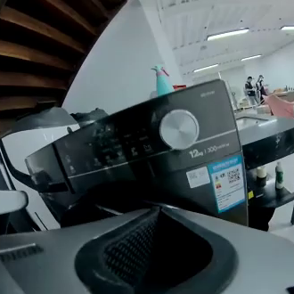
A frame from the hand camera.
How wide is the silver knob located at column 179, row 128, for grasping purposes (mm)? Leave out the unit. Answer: 65
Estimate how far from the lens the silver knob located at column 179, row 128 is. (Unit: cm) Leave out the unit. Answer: 21.4
